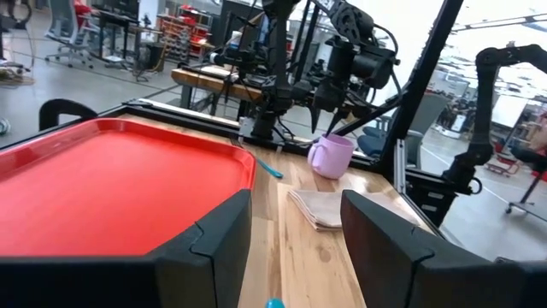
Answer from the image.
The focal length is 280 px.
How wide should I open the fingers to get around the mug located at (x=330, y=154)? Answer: Roughly 9.8 centimeters
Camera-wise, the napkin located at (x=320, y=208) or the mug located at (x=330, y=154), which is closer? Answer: The napkin
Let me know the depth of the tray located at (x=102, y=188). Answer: Roughly 39.7 centimeters
